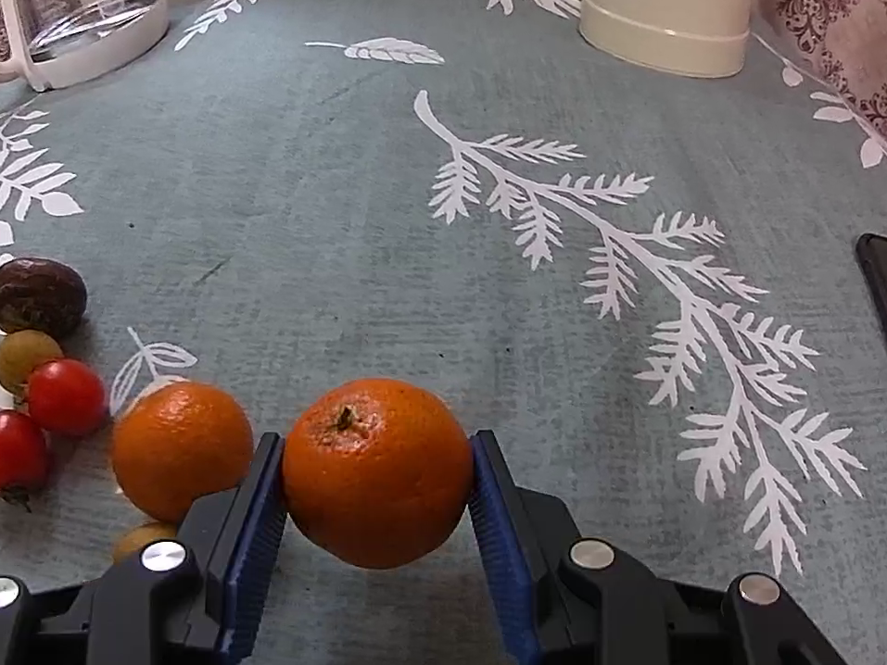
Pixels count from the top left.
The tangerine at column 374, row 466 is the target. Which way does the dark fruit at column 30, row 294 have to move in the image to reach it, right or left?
right

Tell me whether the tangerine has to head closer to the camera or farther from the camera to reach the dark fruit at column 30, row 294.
farther

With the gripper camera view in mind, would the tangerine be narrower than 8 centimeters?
yep

